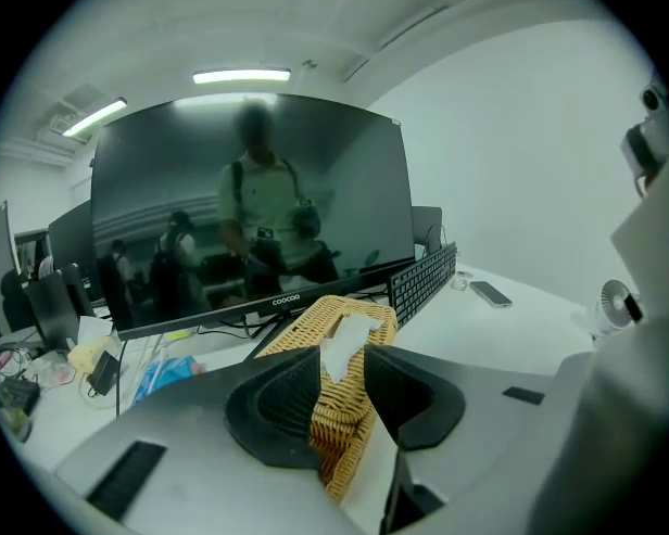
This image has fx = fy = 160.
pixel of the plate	not in this picture
the spot at (401, 301) depth estimate (centimetres)	30
large dark monitor pixel	(250, 206)
